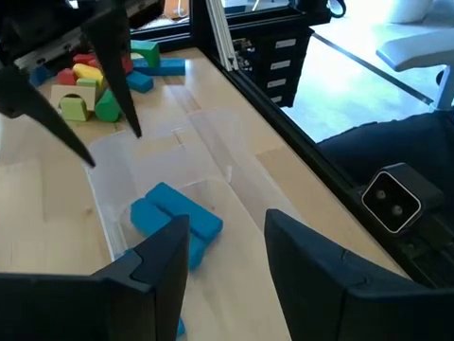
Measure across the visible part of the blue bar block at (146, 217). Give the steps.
Real size ≈ 2.5 cm
Endpoints: (138, 229), (155, 206)
Size in the image = √((155 - 138)² + (229 - 206)²) = 29 px
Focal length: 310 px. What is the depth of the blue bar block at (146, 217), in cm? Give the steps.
Depth = focal length · real size / size in the image = 310 · 2.5 / 29 = 26.7 cm
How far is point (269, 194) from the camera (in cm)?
31.4
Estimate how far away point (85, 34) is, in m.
0.188
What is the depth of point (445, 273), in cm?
24.0
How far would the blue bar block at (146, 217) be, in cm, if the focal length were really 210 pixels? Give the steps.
Depth = focal length · real size / size in the image = 210 · 2.5 / 29 = 18.1 cm
